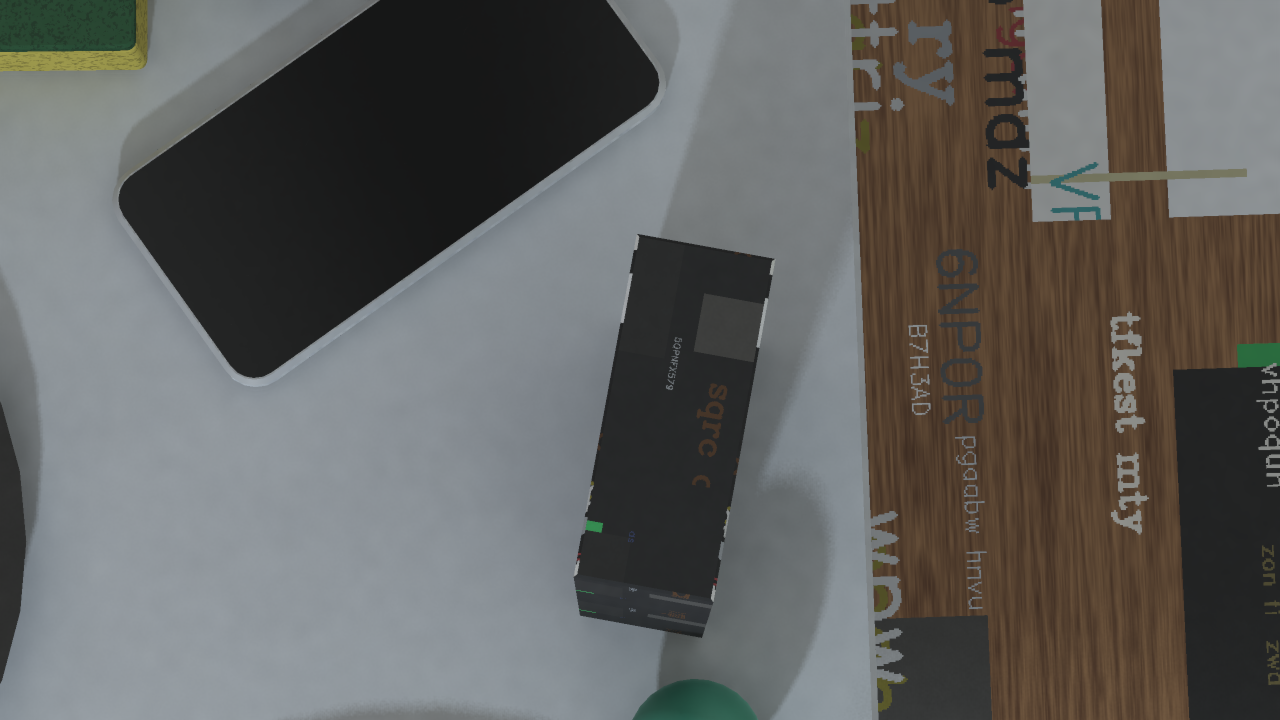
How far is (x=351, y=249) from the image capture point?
54.30 inches

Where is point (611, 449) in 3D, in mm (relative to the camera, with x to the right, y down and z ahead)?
(-7, 23, 1203)

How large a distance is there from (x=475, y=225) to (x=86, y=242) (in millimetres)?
116

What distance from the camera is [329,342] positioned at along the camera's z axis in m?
1.382

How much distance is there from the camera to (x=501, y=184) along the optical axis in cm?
138.2

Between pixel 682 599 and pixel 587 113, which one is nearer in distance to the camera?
pixel 682 599

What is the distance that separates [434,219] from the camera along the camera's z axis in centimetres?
138.0

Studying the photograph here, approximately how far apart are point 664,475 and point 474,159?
20.8 cm

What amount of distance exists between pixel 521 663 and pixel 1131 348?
0.765 meters

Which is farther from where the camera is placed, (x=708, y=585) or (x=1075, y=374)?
(x=1075, y=374)

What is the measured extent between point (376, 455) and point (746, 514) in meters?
0.110

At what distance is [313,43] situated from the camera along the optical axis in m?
1.387

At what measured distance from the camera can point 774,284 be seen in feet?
4.550

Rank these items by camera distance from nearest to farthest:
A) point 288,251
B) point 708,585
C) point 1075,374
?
point 708,585, point 288,251, point 1075,374

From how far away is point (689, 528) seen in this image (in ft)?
3.939

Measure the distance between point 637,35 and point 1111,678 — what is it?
75.5 centimetres

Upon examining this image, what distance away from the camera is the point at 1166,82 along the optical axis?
2.103 m

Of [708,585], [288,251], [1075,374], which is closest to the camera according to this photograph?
[708,585]

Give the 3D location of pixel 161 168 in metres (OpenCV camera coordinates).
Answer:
(-0.141, -0.056, 1.382)

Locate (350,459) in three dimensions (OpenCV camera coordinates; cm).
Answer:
(-8.5, 2.9, 138.1)

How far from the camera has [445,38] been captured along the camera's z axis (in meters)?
1.386

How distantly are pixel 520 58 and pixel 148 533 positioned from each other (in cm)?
17.7

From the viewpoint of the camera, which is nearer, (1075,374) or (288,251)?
(288,251)
